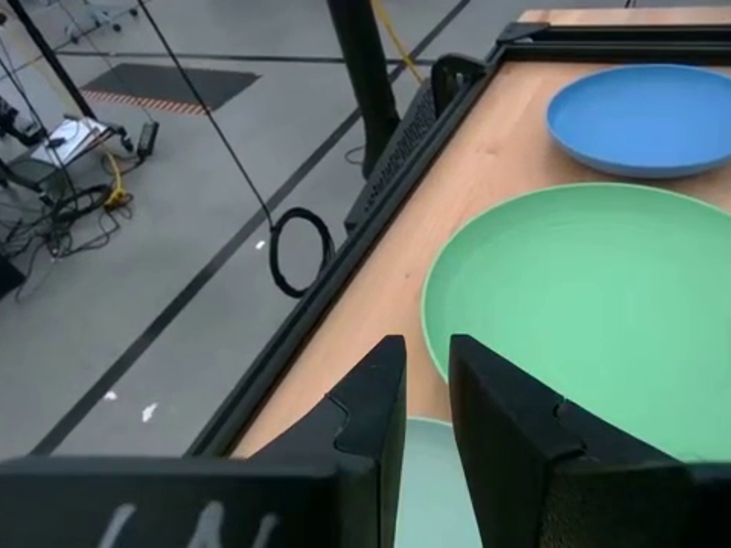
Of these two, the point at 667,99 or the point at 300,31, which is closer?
the point at 667,99

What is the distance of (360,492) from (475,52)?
294.4cm

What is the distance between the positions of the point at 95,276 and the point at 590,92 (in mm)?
1971

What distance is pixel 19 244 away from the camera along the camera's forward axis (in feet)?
7.391

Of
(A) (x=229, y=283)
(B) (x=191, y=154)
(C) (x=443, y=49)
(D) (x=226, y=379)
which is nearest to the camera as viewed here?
(D) (x=226, y=379)

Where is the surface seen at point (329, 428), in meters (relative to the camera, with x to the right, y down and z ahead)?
(-0.005, 0.021, 0.066)

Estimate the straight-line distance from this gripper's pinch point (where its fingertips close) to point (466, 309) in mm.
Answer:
267

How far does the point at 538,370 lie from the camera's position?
0.327 meters

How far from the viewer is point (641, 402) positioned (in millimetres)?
294

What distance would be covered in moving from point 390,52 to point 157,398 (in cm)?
228.5

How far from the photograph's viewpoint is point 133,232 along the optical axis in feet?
7.029

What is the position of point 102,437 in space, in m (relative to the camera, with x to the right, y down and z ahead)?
(-0.752, 0.470, 1.429)

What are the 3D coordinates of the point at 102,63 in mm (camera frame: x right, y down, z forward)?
(-1979, -1592, 3784)

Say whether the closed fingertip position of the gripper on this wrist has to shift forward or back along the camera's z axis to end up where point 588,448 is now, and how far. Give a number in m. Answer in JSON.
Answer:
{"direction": "back", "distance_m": 0.051}

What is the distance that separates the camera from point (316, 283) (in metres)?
0.428

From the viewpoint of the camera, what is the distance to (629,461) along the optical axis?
0.054m

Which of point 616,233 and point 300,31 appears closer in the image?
point 616,233

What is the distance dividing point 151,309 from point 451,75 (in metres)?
1.473

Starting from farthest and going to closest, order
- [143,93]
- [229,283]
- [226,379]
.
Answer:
[143,93], [229,283], [226,379]

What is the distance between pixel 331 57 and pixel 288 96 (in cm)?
47.5

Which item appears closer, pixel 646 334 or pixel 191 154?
pixel 646 334

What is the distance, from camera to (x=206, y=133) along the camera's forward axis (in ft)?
8.679

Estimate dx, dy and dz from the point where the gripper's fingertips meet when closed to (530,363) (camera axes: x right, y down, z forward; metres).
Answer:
(0.099, 0.041, 0.224)

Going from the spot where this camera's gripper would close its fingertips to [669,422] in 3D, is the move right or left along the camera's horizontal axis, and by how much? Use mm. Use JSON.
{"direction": "right", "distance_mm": 165}

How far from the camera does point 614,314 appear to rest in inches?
13.61

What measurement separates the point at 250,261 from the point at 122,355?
526 millimetres

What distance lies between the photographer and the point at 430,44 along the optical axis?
9.353 feet
